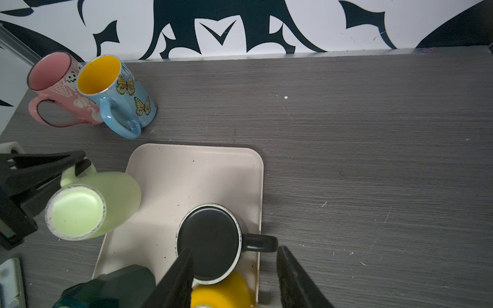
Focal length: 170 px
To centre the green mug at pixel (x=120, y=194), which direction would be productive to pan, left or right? Left.
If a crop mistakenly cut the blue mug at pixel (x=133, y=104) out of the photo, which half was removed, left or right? Left.
